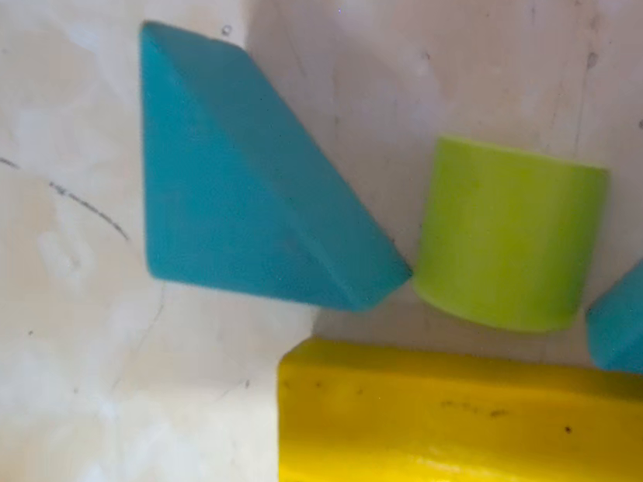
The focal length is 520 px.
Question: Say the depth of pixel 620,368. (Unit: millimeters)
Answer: around 71 millimeters

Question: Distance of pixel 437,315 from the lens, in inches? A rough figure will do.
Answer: around 4 inches

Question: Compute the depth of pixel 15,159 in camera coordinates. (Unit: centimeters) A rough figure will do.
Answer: around 15 centimeters

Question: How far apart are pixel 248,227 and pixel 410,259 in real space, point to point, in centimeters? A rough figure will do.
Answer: around 4 centimeters

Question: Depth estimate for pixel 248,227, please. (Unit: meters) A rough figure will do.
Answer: around 0.09 meters

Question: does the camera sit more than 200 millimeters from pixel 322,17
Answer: no

